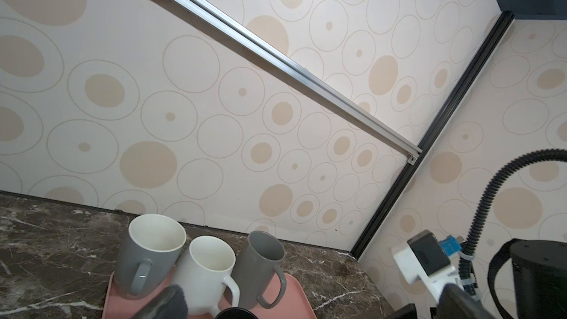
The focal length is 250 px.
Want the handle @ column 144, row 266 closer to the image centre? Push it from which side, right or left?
left

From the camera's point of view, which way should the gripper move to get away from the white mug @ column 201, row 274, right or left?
right

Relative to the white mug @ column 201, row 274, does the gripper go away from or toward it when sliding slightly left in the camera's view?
toward

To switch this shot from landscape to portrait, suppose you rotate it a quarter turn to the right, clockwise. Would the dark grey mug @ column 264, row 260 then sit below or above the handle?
below

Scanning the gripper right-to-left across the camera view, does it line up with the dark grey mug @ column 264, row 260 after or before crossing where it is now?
after

